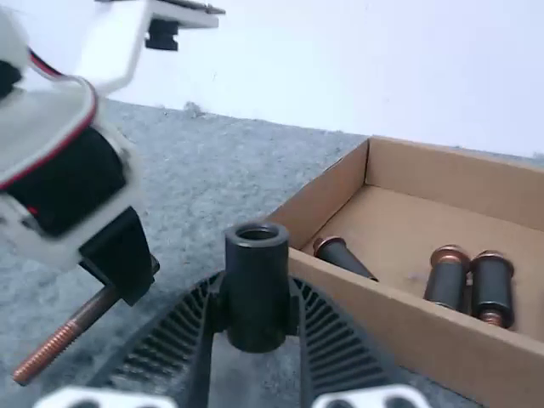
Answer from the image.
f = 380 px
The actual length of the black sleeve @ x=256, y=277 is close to 39 mm.
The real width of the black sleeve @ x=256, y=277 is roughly 20 mm.
